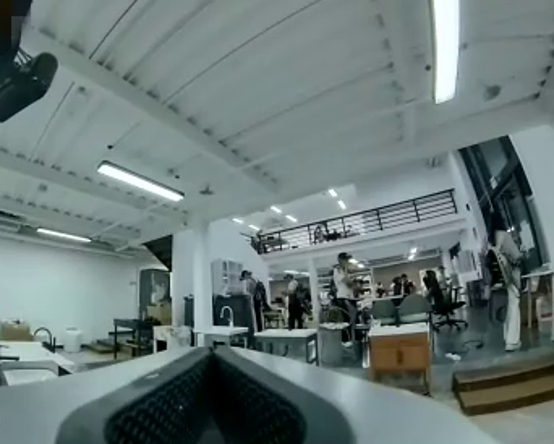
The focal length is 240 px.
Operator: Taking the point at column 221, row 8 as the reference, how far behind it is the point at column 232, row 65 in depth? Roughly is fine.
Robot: Just about 48 cm.
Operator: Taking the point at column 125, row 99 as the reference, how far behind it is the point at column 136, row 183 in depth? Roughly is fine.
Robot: Just about 105 cm.
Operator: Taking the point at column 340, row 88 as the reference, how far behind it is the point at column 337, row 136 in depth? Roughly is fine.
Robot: Just about 75 cm.
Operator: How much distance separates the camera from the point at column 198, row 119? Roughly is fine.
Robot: Close to 229 cm.
